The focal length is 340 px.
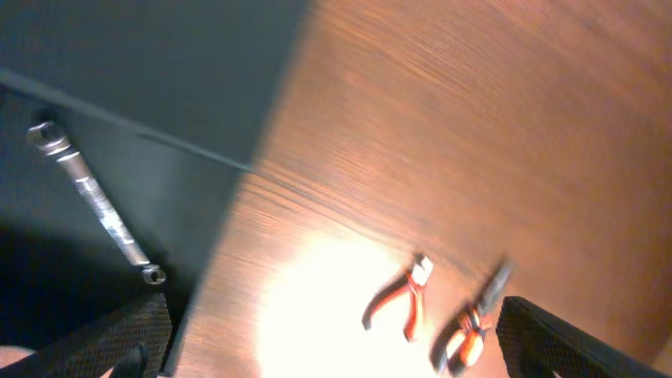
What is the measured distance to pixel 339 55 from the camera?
0.33 meters

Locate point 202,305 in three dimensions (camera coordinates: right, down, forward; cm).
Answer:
(-13.4, 12.0, 34.9)

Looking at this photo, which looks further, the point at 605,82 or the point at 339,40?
the point at 605,82

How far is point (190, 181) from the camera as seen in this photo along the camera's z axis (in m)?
0.32

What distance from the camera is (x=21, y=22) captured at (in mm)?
210

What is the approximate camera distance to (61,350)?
2.47 inches

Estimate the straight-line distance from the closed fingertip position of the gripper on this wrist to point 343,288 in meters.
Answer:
0.30

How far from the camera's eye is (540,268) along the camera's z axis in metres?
0.45

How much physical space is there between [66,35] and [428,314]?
1.433 ft

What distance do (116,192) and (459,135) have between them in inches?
13.69

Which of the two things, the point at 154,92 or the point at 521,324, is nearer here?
the point at 521,324

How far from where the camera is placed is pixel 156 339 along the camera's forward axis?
0.09m

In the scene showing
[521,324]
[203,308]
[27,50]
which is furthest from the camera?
[203,308]

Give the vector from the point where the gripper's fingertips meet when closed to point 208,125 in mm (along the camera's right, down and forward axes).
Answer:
(-88, -79, 146)

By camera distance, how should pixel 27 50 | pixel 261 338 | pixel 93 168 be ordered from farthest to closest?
pixel 261 338 → pixel 93 168 → pixel 27 50

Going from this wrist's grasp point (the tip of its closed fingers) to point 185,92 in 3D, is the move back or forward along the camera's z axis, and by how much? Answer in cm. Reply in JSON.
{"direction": "forward", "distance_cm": 14.2}

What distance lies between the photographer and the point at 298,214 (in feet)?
1.15

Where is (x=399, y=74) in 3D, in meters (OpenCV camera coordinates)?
(0.067, -0.115, 0.343)

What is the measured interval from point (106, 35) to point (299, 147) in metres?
0.17

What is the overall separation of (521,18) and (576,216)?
264 millimetres

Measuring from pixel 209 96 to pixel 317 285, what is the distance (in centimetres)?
22.9

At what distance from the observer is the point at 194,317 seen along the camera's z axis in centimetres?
35.0

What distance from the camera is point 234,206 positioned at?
0.33m

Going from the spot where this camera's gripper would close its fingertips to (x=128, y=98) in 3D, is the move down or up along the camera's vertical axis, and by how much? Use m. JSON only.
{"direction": "up", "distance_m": 0.094}

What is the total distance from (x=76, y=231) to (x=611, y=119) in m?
0.61

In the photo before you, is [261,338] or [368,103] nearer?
[368,103]

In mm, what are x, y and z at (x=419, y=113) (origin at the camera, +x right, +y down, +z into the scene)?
(91, -78, 358)
